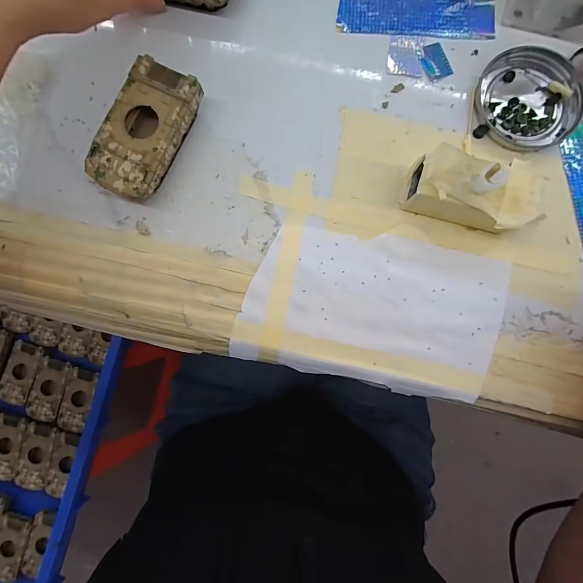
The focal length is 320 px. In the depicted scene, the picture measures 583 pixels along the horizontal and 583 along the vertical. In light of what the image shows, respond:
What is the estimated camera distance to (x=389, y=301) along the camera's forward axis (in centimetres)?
23.9

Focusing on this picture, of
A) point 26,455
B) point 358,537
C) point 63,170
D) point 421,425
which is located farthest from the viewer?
point 26,455

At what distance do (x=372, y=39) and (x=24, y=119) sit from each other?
0.283m

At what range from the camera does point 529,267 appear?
23.9 cm

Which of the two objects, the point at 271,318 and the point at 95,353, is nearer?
the point at 271,318

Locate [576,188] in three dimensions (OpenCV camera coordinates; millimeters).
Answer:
(216, -78, 245)

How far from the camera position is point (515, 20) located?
0.257 metres

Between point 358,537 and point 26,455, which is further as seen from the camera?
point 26,455

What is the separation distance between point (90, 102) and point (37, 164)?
0.065 meters

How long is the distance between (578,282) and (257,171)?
25.4 centimetres

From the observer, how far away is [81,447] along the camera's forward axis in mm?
455

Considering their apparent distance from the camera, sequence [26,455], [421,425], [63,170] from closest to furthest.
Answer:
[63,170]
[421,425]
[26,455]

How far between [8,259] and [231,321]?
0.172 metres

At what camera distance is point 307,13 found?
26.1 cm

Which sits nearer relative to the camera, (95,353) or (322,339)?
(322,339)

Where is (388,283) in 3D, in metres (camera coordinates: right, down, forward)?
(0.072, -0.006, 0.240)

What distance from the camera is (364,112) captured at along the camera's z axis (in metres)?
0.252

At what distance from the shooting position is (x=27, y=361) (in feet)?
1.671

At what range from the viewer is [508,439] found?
3.079 ft

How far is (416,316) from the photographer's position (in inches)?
9.33

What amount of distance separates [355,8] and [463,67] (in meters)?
0.098

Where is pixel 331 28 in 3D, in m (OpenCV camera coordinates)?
(0.032, -0.212, 0.259)

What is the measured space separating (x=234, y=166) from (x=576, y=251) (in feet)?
0.870
